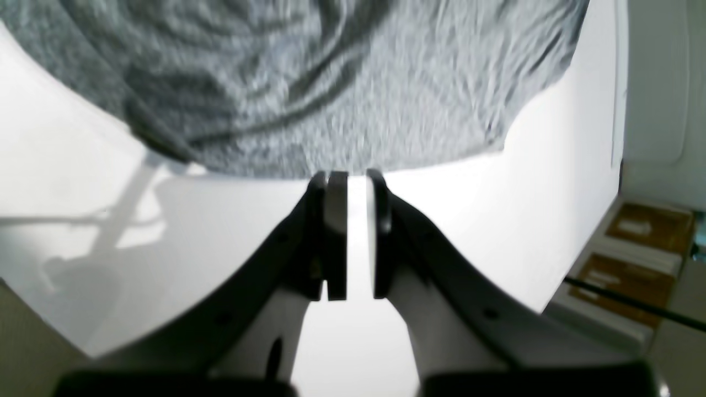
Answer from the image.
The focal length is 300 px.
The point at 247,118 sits 169mm from the camera.
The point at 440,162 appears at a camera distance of 286mm.
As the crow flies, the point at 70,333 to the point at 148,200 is 74mm.
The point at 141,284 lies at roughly 163mm from the camera.
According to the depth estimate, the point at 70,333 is 147mm from the camera.
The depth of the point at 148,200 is 158mm.
